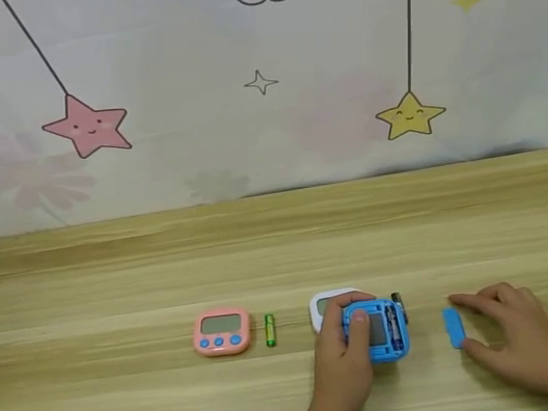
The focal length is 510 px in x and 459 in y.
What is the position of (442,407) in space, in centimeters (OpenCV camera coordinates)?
(17.4, 23.2, 52.5)

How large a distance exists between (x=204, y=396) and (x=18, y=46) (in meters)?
0.466

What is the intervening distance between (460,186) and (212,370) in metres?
0.418

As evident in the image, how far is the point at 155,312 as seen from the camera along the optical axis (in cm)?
64.9

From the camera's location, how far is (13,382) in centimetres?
62.3

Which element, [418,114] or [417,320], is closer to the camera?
[417,320]

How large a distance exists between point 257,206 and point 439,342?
31.4cm

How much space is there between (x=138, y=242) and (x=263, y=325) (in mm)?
240

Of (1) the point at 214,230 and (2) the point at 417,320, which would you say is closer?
(2) the point at 417,320

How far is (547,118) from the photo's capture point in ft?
2.250

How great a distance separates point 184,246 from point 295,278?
0.171 metres

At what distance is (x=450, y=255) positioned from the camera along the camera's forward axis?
628 mm

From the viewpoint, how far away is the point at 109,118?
0.613 m

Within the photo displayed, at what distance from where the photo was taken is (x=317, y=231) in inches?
27.03

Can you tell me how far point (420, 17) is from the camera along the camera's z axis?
554 millimetres

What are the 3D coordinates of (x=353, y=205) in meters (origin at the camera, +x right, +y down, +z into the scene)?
(0.111, 0.000, 0.704)

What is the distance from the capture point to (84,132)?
0.622 meters

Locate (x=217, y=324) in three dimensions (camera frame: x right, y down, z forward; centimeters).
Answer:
(-6.8, 15.9, 60.9)

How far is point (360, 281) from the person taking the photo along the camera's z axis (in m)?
0.628

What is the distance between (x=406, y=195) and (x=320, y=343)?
0.285 m
